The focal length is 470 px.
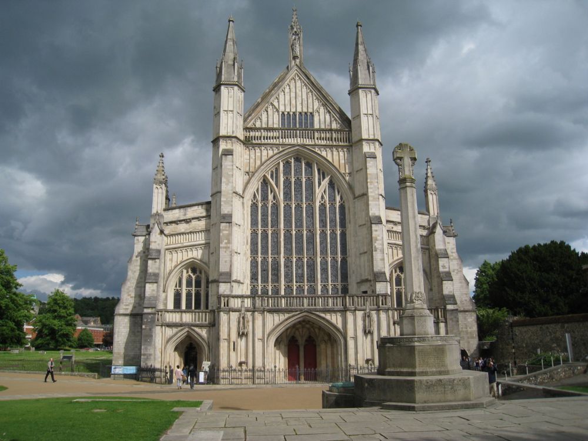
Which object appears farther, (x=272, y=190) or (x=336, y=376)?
(x=272, y=190)

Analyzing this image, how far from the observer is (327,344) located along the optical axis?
27375 millimetres

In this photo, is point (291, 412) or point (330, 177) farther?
point (330, 177)

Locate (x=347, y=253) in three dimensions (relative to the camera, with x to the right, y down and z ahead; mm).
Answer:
(3499, 2160, 30406)

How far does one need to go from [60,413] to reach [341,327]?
55.0ft

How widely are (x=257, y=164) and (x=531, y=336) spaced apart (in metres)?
19.9

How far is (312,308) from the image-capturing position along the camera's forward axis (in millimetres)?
26000

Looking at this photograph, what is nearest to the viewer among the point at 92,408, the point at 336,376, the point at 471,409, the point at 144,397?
the point at 471,409

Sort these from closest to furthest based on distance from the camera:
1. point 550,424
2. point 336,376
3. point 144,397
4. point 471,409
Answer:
point 550,424 → point 471,409 → point 144,397 → point 336,376

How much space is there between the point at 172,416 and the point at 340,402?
4260 millimetres

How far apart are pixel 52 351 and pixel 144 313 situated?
116 ft

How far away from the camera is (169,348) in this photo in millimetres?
27219

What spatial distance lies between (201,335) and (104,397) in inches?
435

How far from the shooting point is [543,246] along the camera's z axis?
1487 inches

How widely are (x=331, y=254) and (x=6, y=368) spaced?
78.5 ft

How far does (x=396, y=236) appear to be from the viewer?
3136cm

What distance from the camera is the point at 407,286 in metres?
13.5

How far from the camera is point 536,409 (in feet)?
31.4

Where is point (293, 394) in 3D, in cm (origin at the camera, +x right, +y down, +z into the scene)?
(-4, 736, 1975)

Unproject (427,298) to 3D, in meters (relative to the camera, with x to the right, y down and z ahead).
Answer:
(8.87, 5.20, 31.00)

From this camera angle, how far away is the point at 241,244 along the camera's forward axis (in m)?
29.7

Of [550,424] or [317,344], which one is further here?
[317,344]

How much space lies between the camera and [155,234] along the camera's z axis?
29.8 metres
